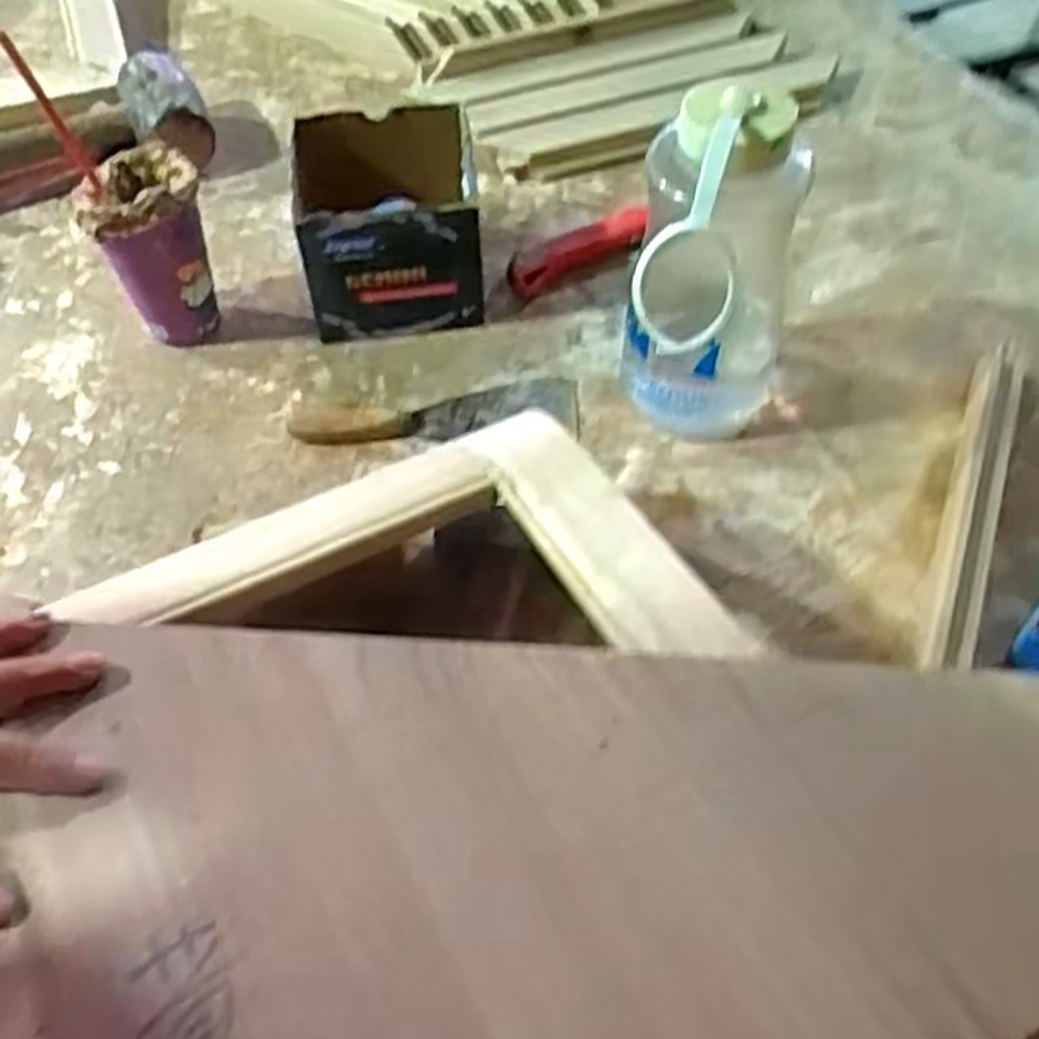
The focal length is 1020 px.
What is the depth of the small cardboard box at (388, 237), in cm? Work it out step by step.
Edges: (395, 108), (395, 334)
True size ≈ 17.2 cm
Size in the image = 334 - 108 = 226 px
Depth = focal length × true size / size in the image = 1020 × 17.2 / 226 = 77.6 cm
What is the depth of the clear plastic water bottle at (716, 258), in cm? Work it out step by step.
Edges: (749, 83), (678, 435)
True size ≈ 21.8 cm
Size in the image = √((749 - 678)² + (435 - 83)²) = 359 px
Depth = focal length × true size / size in the image = 1020 × 21.8 / 359 = 61.9 cm
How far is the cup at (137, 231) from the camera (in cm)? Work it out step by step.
Edges: (104, 161), (218, 328)
True size ≈ 14.7 cm
Size in the image = √((218 - 104)² + (328 - 161)²) = 202 px
Depth = focal length × true size / size in the image = 1020 × 14.7 / 202 = 74.2 cm
